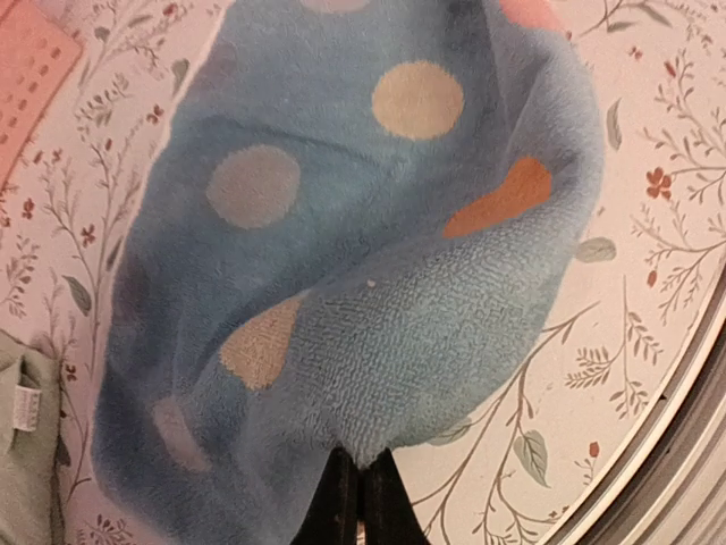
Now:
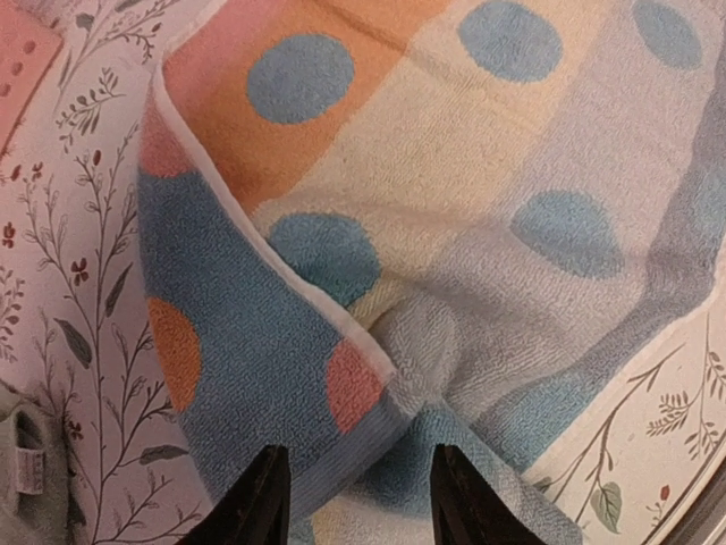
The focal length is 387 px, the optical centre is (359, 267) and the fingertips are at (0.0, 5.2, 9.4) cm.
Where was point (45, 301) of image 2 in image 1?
[56, 262]
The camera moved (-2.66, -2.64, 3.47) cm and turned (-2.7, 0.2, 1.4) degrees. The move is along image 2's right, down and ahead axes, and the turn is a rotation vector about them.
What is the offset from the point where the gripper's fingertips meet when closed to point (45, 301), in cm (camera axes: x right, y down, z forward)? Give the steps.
Match in image 1: (56, 262)
Lens distortion: too large to triangulate
Estimated depth: about 16.1 cm
Right of the camera: about -16.9 cm
Down from the camera: about 1.8 cm
Offset = (right, down, depth) - fingertips = (-16.9, 1.8, 16.1) - (0.0, 5.2, 9.4) = (-16.9, -3.4, 6.7) cm
Between the fingers? no
